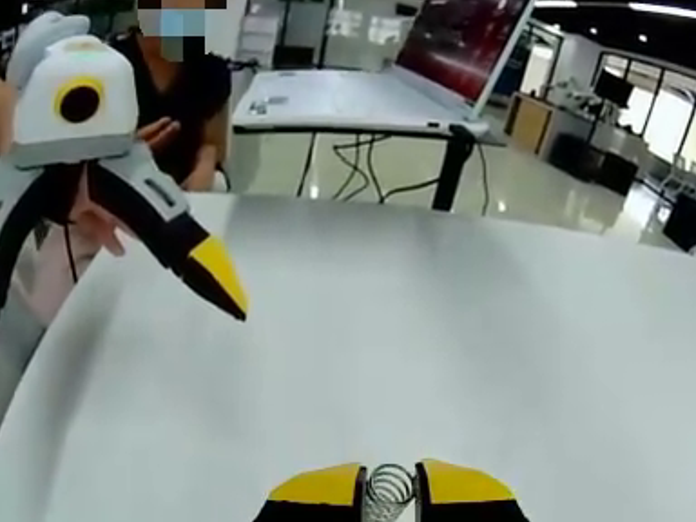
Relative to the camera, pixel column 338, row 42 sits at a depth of 16.3 feet.
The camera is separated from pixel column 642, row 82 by 13.8 feet.
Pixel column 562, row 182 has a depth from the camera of 12.8 feet.
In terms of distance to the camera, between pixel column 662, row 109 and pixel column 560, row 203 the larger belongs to pixel column 662, row 109.
